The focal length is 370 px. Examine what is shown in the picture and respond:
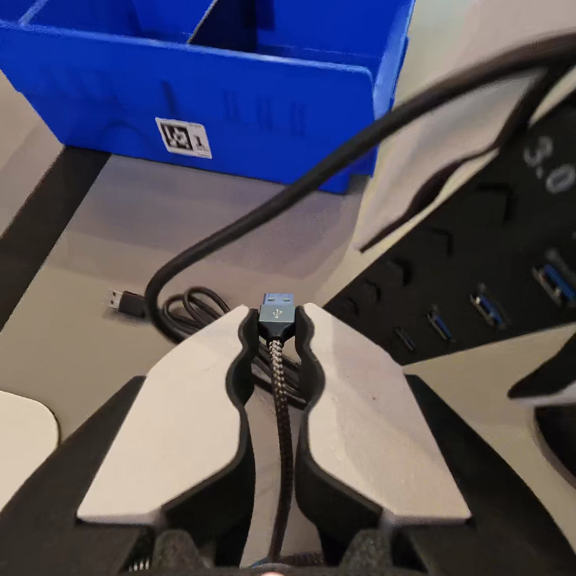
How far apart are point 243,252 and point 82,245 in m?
0.129

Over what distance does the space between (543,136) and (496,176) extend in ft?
0.040

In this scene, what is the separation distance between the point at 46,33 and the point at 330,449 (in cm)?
31.4

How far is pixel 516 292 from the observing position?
0.337 feet

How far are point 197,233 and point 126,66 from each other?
11.4cm

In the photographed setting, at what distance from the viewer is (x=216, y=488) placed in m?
0.062

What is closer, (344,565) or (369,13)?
(344,565)

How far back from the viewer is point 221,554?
183 mm

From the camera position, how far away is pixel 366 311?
0.164 m

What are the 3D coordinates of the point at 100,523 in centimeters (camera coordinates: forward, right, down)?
(5.6, -3.1, 3.9)

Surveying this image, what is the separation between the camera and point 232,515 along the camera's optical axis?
70mm

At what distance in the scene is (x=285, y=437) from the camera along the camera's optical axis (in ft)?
0.388

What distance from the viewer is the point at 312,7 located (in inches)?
15.67

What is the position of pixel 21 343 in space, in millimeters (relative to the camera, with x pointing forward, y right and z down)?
(253, -189, 41)

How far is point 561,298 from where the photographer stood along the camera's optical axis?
0.307 ft
